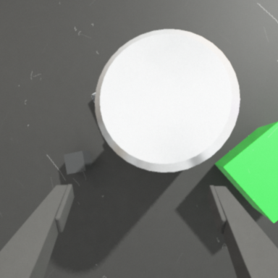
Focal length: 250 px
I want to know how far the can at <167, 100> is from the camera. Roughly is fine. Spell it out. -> Four inches
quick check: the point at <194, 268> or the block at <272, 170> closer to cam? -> The block at <272, 170>
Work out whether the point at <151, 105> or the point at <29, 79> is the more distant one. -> The point at <29, 79>
